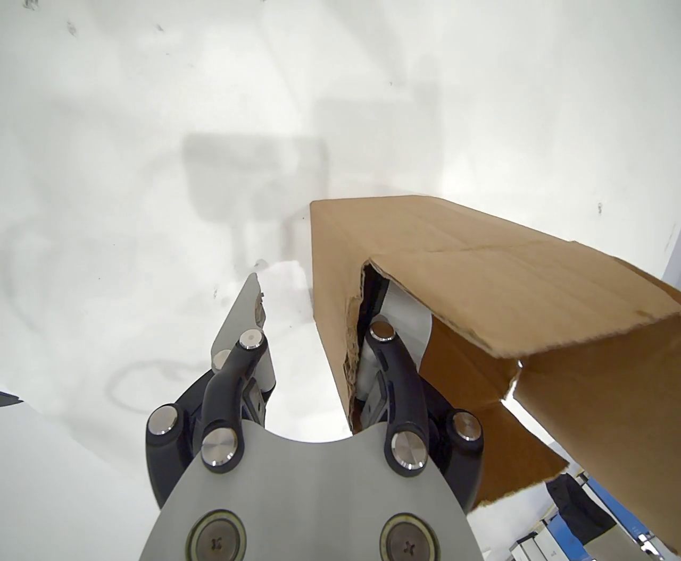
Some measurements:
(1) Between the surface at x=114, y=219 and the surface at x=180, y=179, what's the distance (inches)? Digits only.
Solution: 1.5
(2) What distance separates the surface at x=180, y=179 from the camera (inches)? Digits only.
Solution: 4.8
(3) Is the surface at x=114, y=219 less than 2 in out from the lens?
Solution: Nope.
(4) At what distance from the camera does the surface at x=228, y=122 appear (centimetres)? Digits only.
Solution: 11.6
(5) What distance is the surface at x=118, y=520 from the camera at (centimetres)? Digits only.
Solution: 24.2
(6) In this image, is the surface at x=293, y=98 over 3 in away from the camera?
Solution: Yep.
